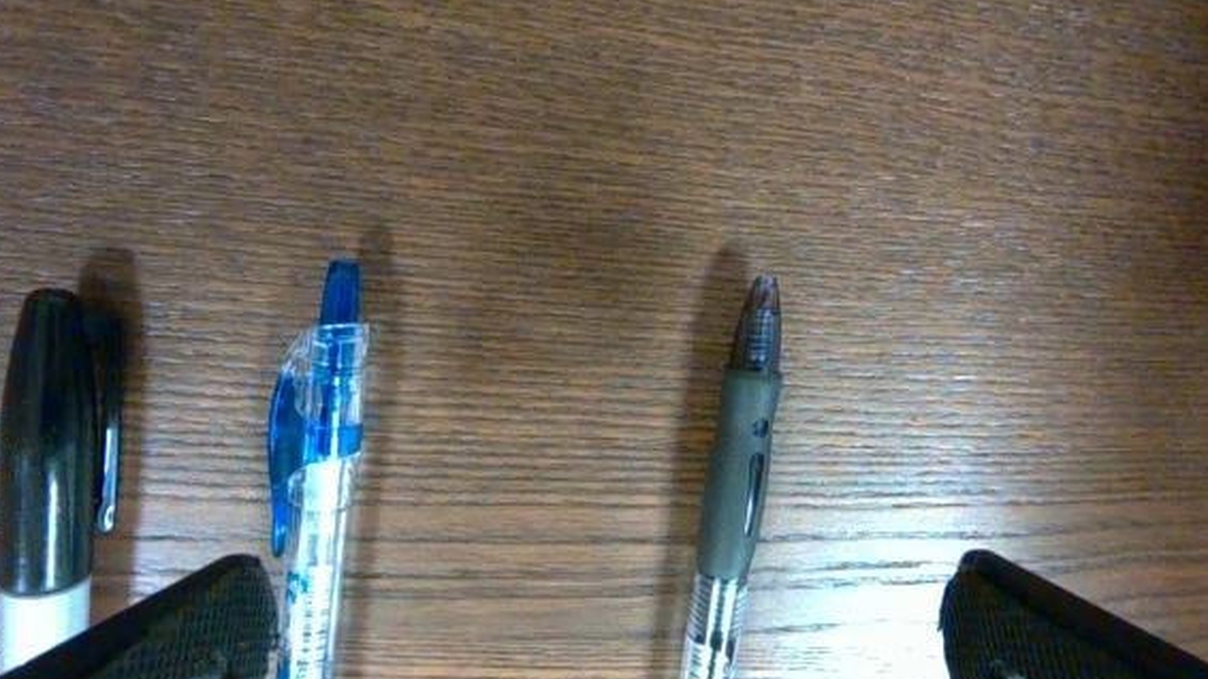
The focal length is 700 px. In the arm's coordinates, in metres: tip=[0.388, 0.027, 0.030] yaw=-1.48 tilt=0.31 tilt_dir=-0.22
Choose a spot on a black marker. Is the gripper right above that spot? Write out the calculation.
Black marker: at (43, 451)
Spot straight below the gripper: (595, 486)
Error right in the image ~ -0.090 m
Error up in the image ~ 0.013 m
Image right, in the arm's axes = (cos(yaw), sin(yaw)) = (cos(-1.48), sin(-1.48)) = (0.091, -0.996)
Image up, in the arm's axes = (-sin(yaw), cos(yaw)) = (0.996, 0.091)
Move = error right * image right + error up * image up = -0.090 * (0.091, -0.996) + 0.013 * (0.996, 0.091) = (0.005, 0.091) m
Goal = tip + move = (0.388, 0.027) + (0.005, 0.091) = (0.393, 0.118) m
Length of the move = sqrt(0.005**2 + 0.091**2) = 0.091 m
Lined up (within 0.02 m)? 0.091 >= 0.02, so no
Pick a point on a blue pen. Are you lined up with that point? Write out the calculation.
Blue pen: at (319, 492)
Spot straight below the gripper: (595, 486)
Error right in the image ~ -0.049 m
Error up in the image ~ 0.003 m
Image right, in the arm's axes = (cos(yaw), sin(yaw)) = (cos(-1.48), sin(-1.48)) = (0.091, -0.996)
Image up, in the arm's axes = (-sin(yaw), cos(yaw)) = (0.996, 0.091)
Move = error right * image right + error up * image up = -0.049 * (0.091, -0.996) + 0.003 * (0.996, 0.091) = (-0.001, 0.049) m
Goal = tip + move = (0.388, 0.027) + (-0.001, 0.049) = (0.387, 0.076) m
Length of the move = sqrt((-0.001)**2 + 0.049**2) = 0.049 m
Lined up (within 0.02 m)? 0.049 >= 0.02, so no
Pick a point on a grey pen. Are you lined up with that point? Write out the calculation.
Grey pen: at (743, 451)
Spot straight below the gripper: (595, 486)
Error right in the image ~ 0.026 m
Error up in the image ~ 0.010 m
Image right, in the arm's axes = (cos(yaw), sin(yaw)) = (cos(-1.48), sin(-1.48)) = (0.091, -0.996)
Image up, in the arm's axes = (-sin(yaw), cos(yaw)) = (0.996, 0.091)
Move = error right * image right + error up * image up = 0.026 * (0.091, -0.996) + 0.010 * (0.996, 0.091) = (0.012, -0.025) m
Goal = tip + move = (0.388, 0.027) + (0.012, -0.025) = (0.400, 0.002) m
Length of the move = sqrt(0.012**2 + (-0.025)**2) = 0.028 m
Lined up (within 0.02 m)? 0.028 >= 0.02, so no
